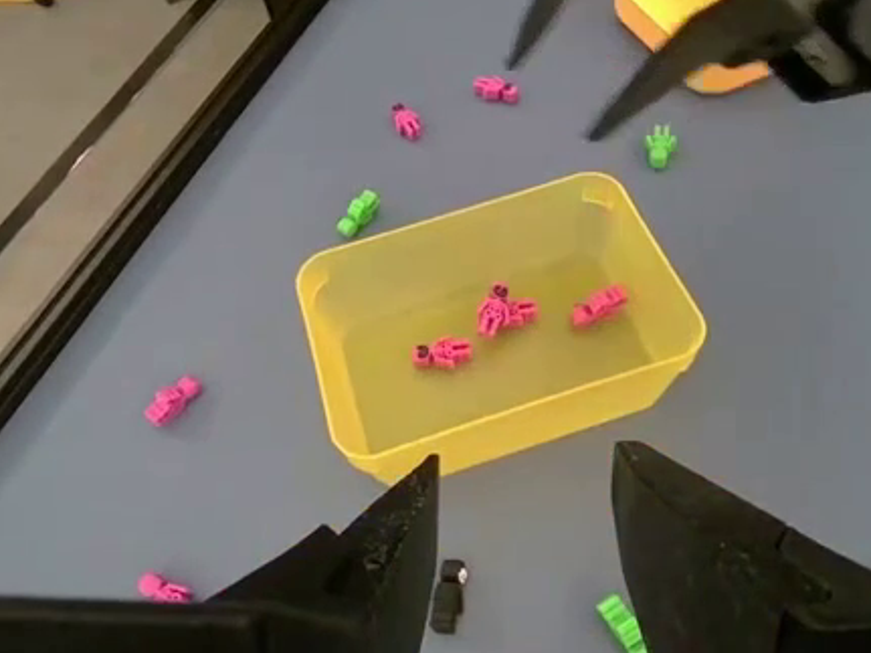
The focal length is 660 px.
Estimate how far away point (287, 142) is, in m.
0.502
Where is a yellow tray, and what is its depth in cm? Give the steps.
Location: (554, 239)
Edges: (466, 210), (537, 444)
Span in the image = √((537 − 466)² + (444 − 210)²) = 245 px
Physical span ≈ 13.4 cm
Distance from the camera = focal length × physical span ÷ span in the image = 660 × 13.4 ÷ 245 = 36.1 cm
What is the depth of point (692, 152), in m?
0.453
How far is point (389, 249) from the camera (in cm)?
36.6
